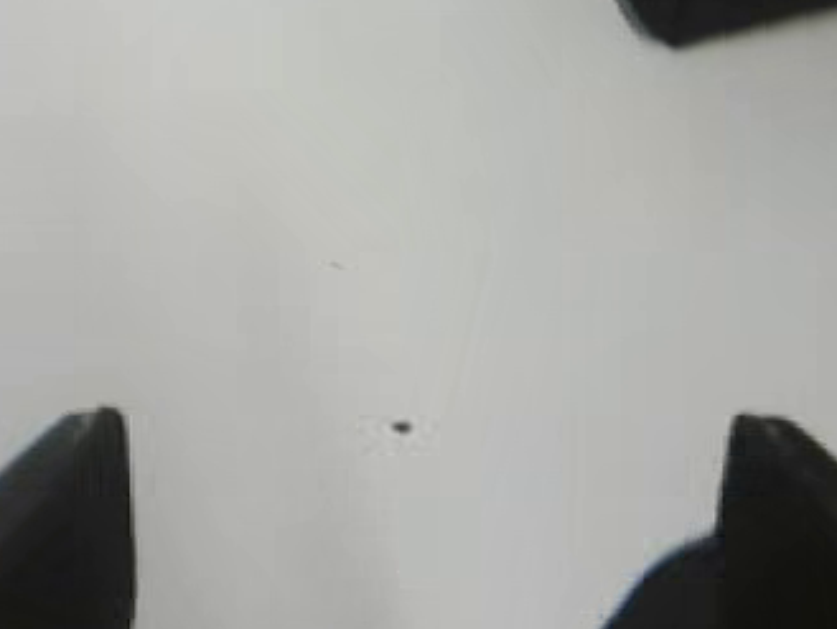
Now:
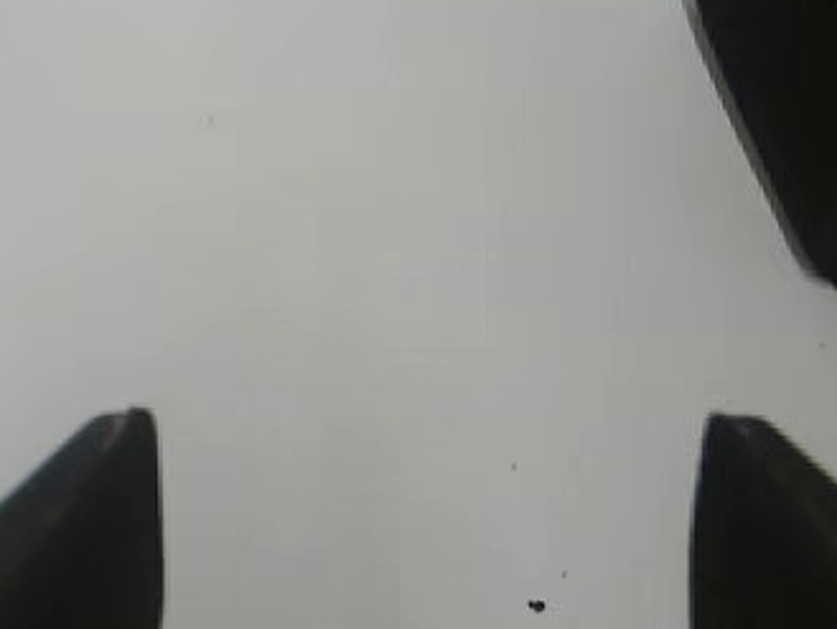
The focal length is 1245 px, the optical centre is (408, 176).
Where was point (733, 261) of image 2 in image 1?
[560, 29]
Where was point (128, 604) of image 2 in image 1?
on the gripper
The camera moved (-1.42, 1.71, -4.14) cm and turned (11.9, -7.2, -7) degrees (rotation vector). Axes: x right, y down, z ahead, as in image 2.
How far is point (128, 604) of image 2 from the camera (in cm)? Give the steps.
Same point in image 1: it moves with the camera, so can't triangulate
Depth ≈ 10.7 cm
